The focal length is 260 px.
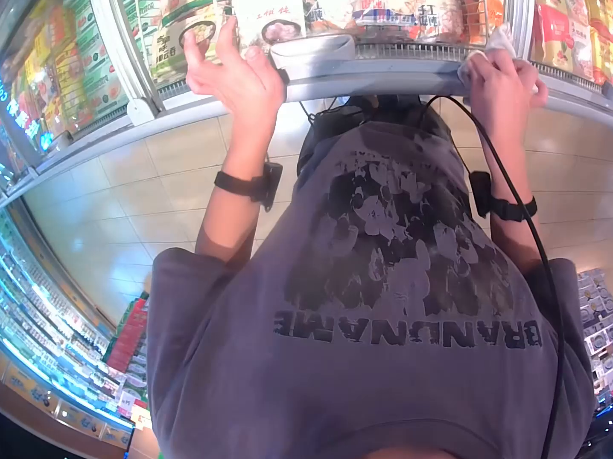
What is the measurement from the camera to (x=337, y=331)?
0.602 ft

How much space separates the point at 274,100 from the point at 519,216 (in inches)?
13.98

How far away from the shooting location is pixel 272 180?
412 millimetres

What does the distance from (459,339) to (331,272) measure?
0.12 metres

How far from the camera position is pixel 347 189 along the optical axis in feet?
1.03

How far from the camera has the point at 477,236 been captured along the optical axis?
0.822ft

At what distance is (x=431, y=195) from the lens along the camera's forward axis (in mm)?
318

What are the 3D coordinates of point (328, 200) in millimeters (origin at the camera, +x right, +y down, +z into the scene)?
(26, -33, 303)

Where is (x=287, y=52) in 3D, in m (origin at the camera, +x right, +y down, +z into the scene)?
(-0.028, -0.230, 0.286)

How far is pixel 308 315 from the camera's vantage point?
197 millimetres

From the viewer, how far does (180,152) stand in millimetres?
1729

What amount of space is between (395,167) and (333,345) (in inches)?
11.31

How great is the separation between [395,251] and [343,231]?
0.06m

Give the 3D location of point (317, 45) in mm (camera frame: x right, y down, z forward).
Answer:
(11, -233, 273)

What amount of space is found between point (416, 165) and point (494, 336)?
11.73 inches

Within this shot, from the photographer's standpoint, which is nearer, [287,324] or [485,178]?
[287,324]

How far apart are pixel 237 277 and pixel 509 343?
0.877ft

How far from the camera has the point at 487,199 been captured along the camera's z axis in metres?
0.32

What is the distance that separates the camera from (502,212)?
27.9 cm
